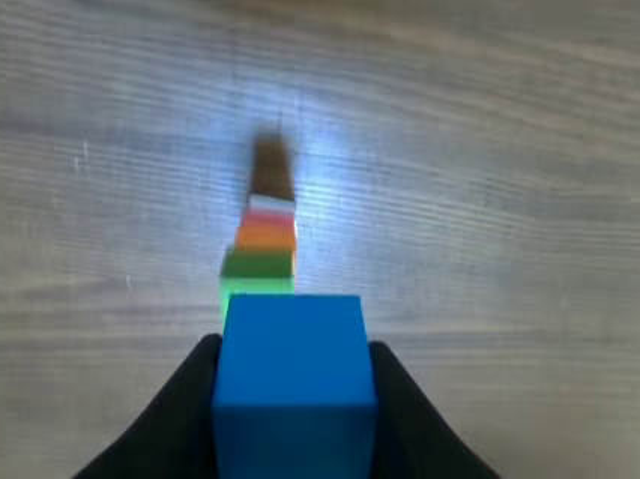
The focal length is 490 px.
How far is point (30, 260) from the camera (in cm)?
28.4
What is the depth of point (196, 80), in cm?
24.8
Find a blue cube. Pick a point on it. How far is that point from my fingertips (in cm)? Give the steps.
Where the fingertips would meet: pixel (297, 359), depth ≈ 9.8 cm
Blue cube: pixel (296, 403), depth ≈ 7.3 cm
Forward = object depth - fingertip depth = 7.3 - 9.8 = -2.5 cm
Right of the fingertips ≈ 0.0 cm
Down from the fingertips ≈ -0.1 cm
Total distance = √(forward² + right² + down²) = √((-2.5)² + 0.0² + (-0.1)²) = 2.5 cm
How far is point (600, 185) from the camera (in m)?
0.27
